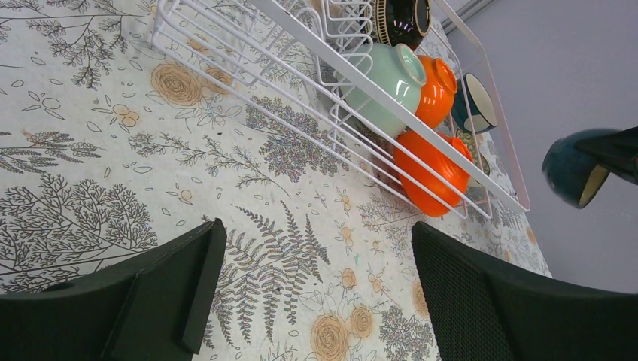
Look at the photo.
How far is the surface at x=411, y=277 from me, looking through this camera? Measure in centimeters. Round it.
36 centimeters

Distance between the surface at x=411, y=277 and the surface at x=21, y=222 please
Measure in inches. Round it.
13 inches

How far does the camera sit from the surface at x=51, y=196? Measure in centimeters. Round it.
18 centimeters

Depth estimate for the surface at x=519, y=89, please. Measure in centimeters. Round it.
77 centimeters

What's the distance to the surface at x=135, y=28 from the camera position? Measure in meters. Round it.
0.25 meters

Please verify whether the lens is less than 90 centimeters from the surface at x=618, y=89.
Yes

